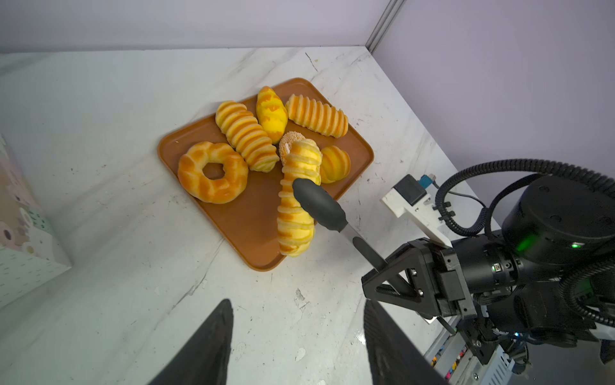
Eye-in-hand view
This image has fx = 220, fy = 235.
the orange-brown tray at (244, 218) lateral side relative to the gripper: left
the ridged golden-yellow toy roll at (272, 115) forward distance from tips along the gripper's axis (millimetres): 374
L/R offset from the fingertips to the ridged golden-yellow toy roll at (272, 115) (millimetres): left: 51
wrist cam up-down from the gripper's centerline to the ridged golden-yellow toy roll at (272, 115) (millimetres): up: 19
end effector tip to the bread at (248, 139) distance (millimetres): 322
